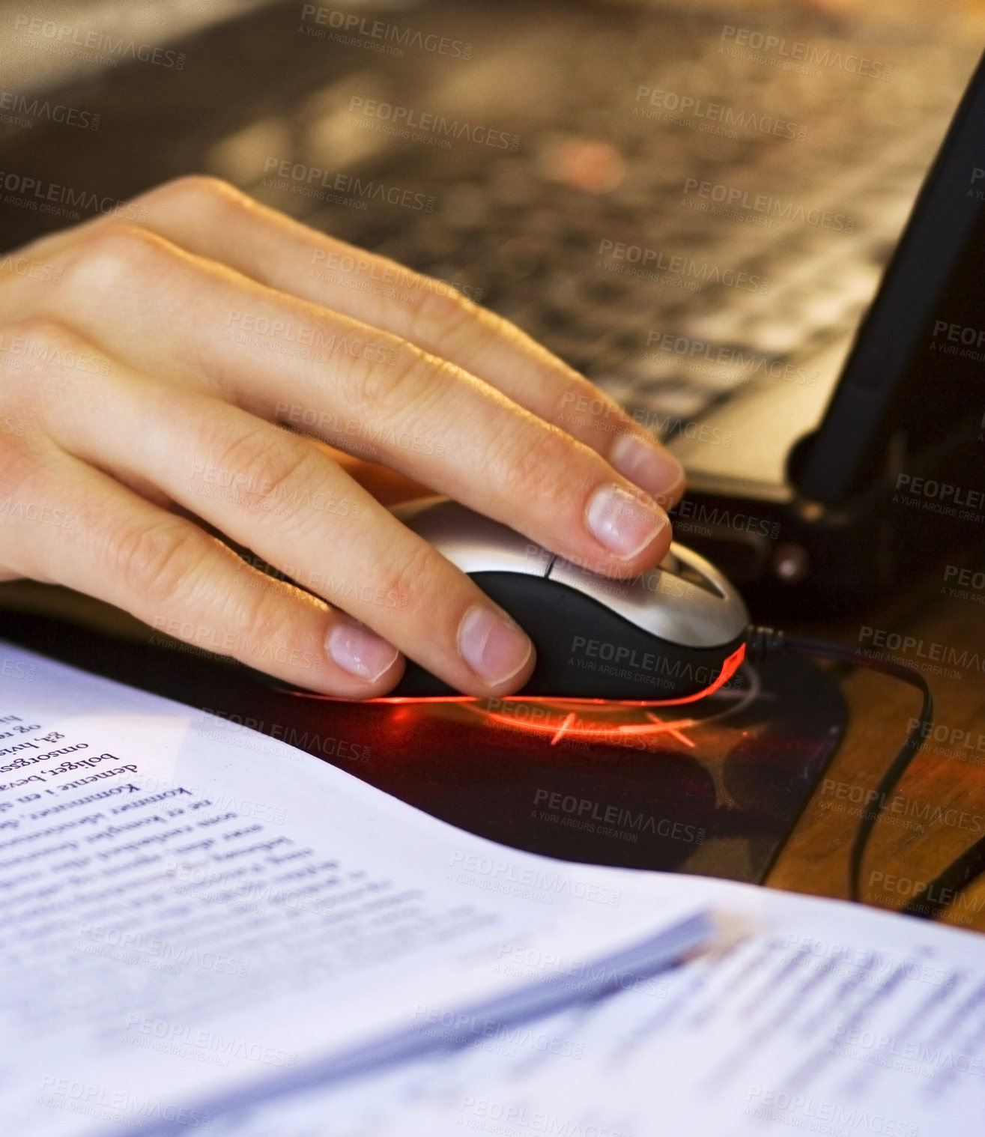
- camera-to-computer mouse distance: 369 mm.
